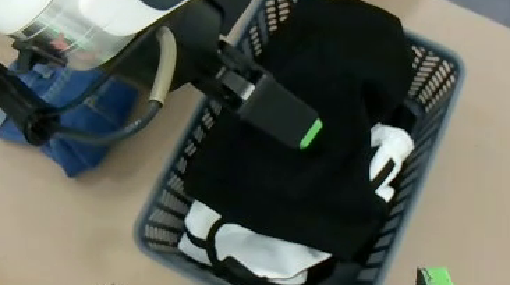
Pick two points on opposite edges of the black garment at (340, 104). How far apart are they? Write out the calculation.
Actual span ~ 22.3 cm
Edges: (260, 233), (395, 17)
Apparent span = sqrt((395 - 260)**2 + (233 - 17)**2) = 255 px
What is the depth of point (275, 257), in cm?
44.0
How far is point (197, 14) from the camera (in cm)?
26.6
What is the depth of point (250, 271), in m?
0.443
